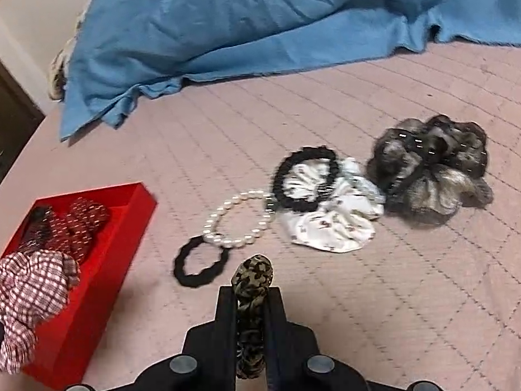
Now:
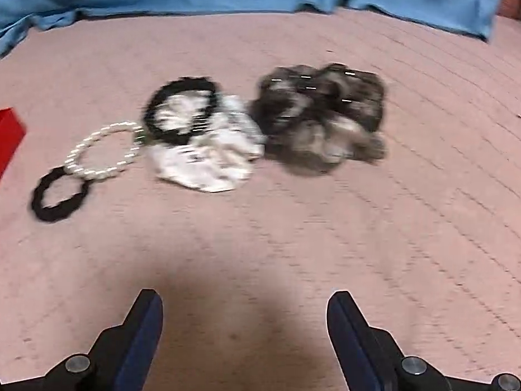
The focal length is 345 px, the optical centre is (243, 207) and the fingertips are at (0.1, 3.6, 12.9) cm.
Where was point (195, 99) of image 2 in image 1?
[318, 167]
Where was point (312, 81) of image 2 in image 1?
[420, 138]
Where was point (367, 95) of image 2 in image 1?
[470, 144]
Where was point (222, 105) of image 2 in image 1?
[343, 170]
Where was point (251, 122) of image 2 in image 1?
[371, 185]
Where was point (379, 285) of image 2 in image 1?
[492, 326]
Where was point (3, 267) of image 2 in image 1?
[149, 329]
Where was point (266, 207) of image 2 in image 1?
[392, 263]
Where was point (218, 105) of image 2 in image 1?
[340, 171]
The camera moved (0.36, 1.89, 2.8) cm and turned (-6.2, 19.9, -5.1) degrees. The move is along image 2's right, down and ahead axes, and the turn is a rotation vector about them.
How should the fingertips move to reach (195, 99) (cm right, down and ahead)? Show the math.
Same point in image 1: (318, 167)
Lens distortion: too large to triangulate
Depth by eye ≈ 24.5 cm
Right of the camera ≈ -3.6 cm
Down from the camera ≈ -8.0 cm
Offset = (right, down, depth) − fingertips = (-3.6, -8.0, 24.5) − (0.1, 3.6, 12.9) = (-3.7, -11.6, 11.6) cm
Between the fingers? no
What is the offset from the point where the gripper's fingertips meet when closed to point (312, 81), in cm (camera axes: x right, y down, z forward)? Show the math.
Same point in image 1: (420, 138)
Lens distortion: too large to triangulate
Depth by eye ≈ 23.2 cm
Right of the camera ≈ 4.9 cm
Down from the camera ≈ -9.1 cm
Offset = (right, down, depth) − fingertips = (4.9, -9.1, 23.2) − (0.1, 3.6, 12.9) = (4.8, -12.7, 10.3) cm
Between the fingers? no
